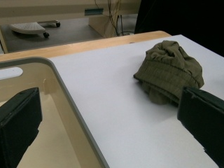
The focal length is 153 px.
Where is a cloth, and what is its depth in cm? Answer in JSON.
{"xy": [169, 75], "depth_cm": 29.5}
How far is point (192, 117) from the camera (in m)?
0.081
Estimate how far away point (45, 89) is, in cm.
32.7
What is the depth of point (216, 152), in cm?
6.8
